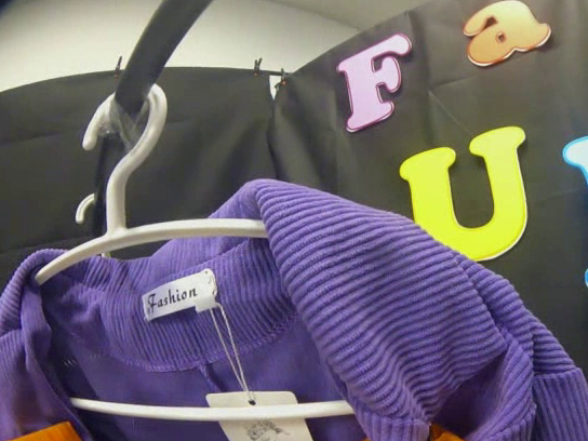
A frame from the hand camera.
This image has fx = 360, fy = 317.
Seen from the camera, the purple ribbed sweater at pixel column 386, row 304 lies at a depth of 0.110 metres.
The actual distance between the paper tag at pixel column 269, row 440 and the purple ribbed sweater at pixel column 386, row 304 is close to 0.108 metres.
The nearer to the camera, of the spot at column 185, row 170 and the spot at column 271, row 404, is the spot at column 271, row 404.
The distance from the camera to the paper tag at pixel column 269, row 440 comes out to 0.142 metres.
The spot at column 540, row 379 appears at a camera distance of 0.100 metres.
Comparing the spot at column 252, row 404 and the spot at column 477, row 430, the smaller distance from the camera belongs to the spot at column 477, row 430.
The camera sees the spot at column 276, row 54 at a depth of 2.157 metres.
From where the picture was taken, the spot at column 190, row 194 is about 1.255 metres away.
